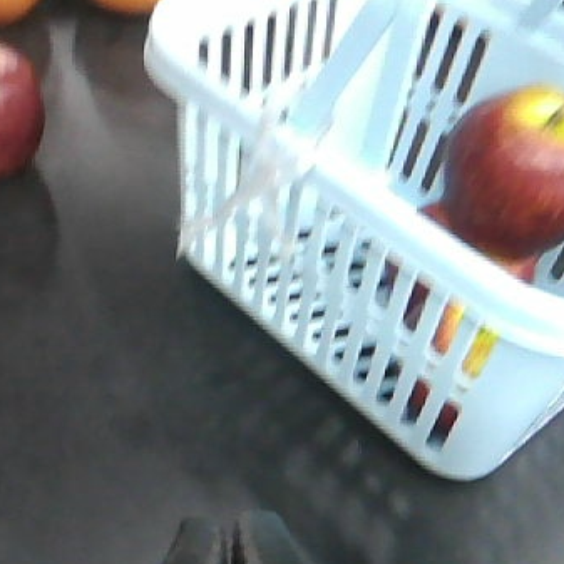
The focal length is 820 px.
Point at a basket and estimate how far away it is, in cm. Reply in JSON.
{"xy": [322, 106], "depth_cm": 31.5}
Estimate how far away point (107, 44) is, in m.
0.64
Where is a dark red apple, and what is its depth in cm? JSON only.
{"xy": [526, 166], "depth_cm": 35.5}
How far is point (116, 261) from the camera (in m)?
0.49
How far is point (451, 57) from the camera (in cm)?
47.3
